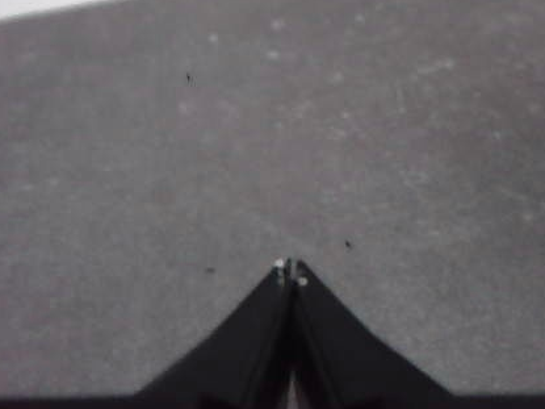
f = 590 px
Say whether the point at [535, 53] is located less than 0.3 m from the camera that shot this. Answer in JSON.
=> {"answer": false}
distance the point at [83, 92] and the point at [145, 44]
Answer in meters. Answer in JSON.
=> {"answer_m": 0.102}
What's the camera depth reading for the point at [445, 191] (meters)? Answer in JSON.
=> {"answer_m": 0.335}
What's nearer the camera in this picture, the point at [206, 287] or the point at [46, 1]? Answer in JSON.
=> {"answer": "point at [206, 287]"}
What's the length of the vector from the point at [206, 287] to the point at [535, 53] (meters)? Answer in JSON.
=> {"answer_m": 0.320}
